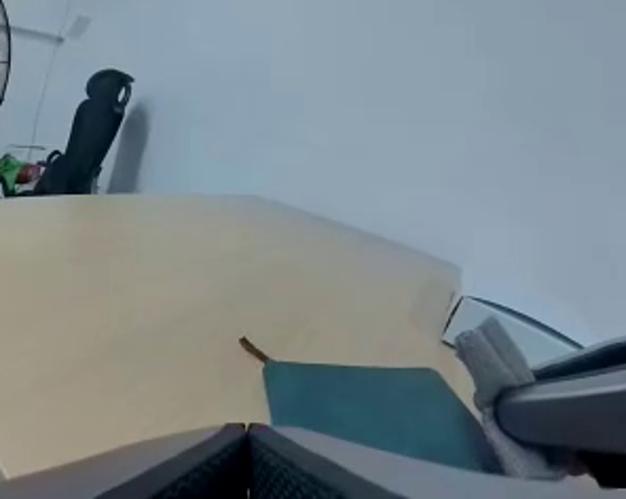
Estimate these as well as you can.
(1) What's the depth of the chair near <104, 123> in this frame, in millimeters? Say it as you would aloud.
Solution: One thousand two hundred one millimetres.
(2) What's the depth of the surface at <347, 108> in this frame, in millimeters? Say it as you would aloud.
Solution: One thousand forty-eight millimetres.
(3) What's the depth of the surface at <176, 168> in this frame, in millimeters? Say it as you would aloud.
Solution: One thousand three hundred seventy-four millimetres.
(4) What's the depth of the notebook near <383, 413> in this frame, in millimeters? Say it as you would aloud.
Solution: One hundred ninety-three millimetres.
(5) What's the depth of the surface at <49, 280> in this frame, in millimeters? Say it as you would aloud.
Solution: Two hundred forty-four millimetres.
(6) What's the depth of the surface at <210, 9> in this frame, in millimeters? Say it as you would aloud.
Solution: One thousand one hundred eighty-nine millimetres.
